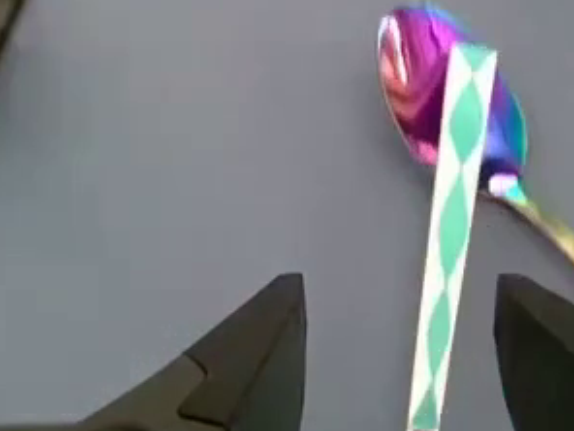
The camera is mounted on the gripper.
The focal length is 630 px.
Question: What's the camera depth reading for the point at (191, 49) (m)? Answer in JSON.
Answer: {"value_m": 0.241}

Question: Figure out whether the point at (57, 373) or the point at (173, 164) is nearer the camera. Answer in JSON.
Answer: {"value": "point at (57, 373)"}

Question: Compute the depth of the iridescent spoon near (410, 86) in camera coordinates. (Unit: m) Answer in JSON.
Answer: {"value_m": 0.197}

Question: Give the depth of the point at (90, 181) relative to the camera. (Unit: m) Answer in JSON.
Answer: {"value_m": 0.211}

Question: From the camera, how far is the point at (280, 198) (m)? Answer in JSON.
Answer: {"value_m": 0.200}

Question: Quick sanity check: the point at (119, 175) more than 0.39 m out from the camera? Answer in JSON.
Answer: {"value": false}

